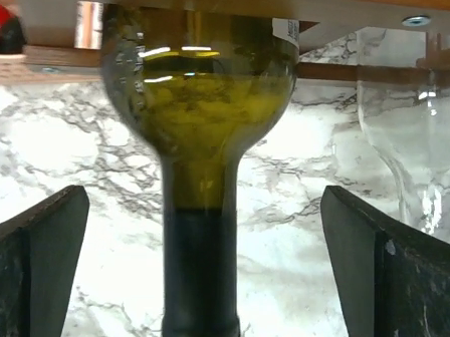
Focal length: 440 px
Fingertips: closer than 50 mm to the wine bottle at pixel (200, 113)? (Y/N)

Y.

